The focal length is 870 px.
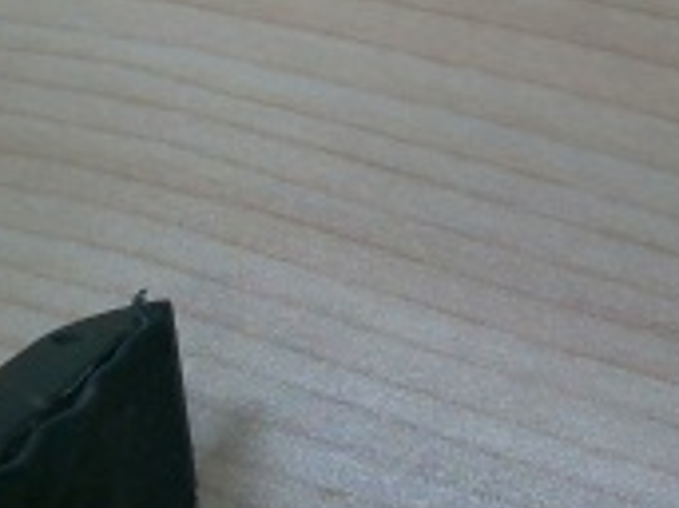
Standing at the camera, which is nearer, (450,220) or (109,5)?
(450,220)

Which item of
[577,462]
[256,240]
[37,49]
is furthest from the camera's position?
[37,49]

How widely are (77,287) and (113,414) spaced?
0.045m

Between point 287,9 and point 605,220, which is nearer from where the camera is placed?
point 605,220

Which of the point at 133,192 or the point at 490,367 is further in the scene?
the point at 133,192

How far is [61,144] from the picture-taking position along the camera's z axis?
0.129 m

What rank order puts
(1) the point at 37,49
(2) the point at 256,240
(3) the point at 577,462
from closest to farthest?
1. (3) the point at 577,462
2. (2) the point at 256,240
3. (1) the point at 37,49

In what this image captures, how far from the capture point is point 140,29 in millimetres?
137

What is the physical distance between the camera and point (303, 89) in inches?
4.99

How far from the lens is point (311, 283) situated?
4.39 inches

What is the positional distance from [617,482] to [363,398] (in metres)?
0.031

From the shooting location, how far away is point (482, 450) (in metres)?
0.097

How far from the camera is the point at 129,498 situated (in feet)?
0.257

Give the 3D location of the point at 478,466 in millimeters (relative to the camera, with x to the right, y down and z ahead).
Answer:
(16, 24, 96)

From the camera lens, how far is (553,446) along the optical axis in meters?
0.095

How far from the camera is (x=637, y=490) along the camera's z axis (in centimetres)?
9.1

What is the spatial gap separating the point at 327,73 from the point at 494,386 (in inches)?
2.09

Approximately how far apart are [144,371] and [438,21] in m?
0.072

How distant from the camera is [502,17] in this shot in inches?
4.97

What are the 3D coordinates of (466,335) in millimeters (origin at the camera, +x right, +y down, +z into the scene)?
(16, 10, 104)

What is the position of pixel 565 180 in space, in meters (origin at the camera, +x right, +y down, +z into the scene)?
(0.030, -0.010, 0.111)

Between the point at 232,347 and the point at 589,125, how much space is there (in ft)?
0.181
